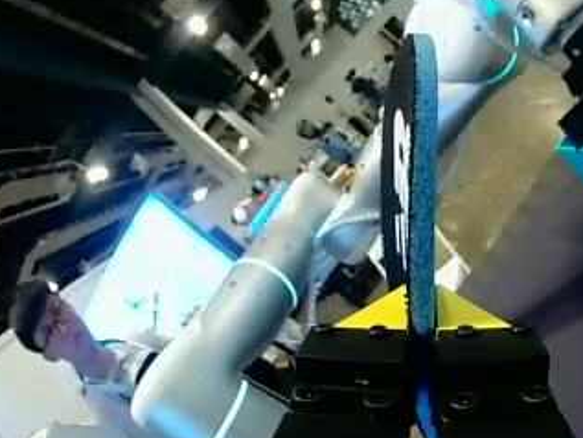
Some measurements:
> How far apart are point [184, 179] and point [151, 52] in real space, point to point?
Looks like 2.633 meters.
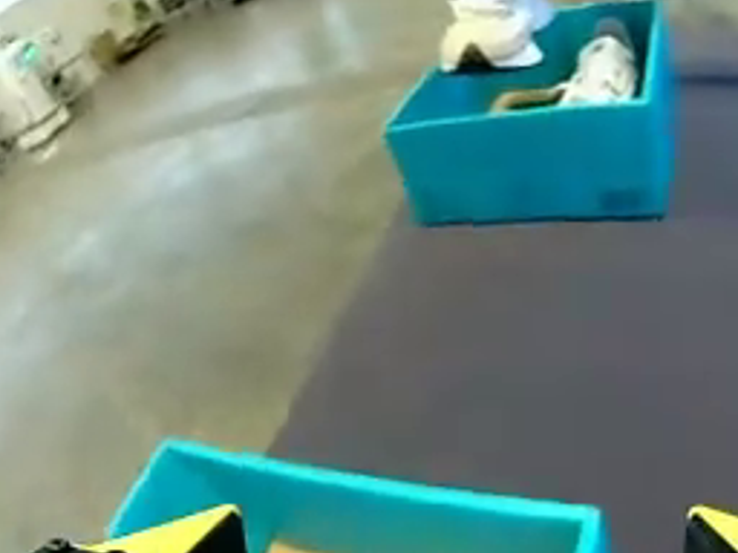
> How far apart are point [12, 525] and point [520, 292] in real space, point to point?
Looks like 2.122 meters.
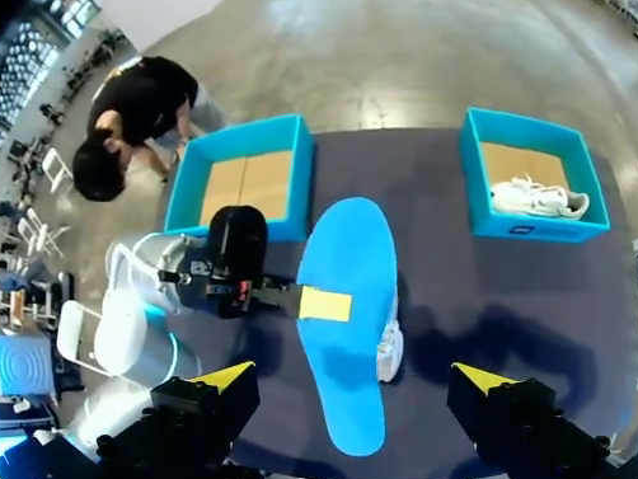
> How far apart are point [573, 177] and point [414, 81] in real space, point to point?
Looks like 1.641 meters.
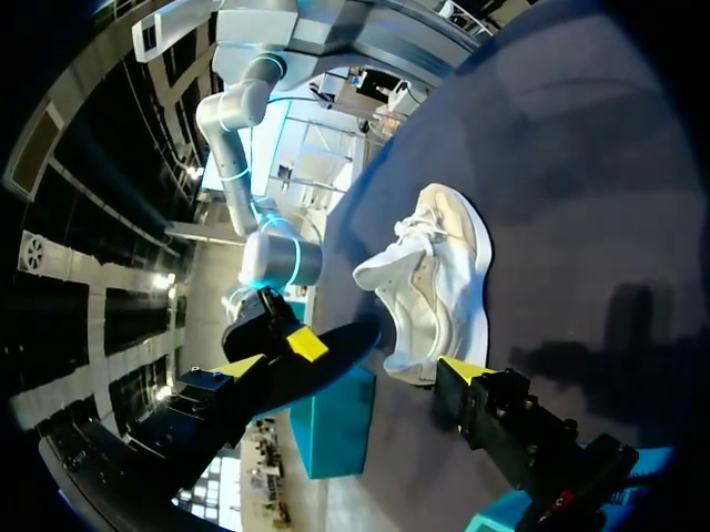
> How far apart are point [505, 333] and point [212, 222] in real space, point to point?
Looks like 8.074 meters.
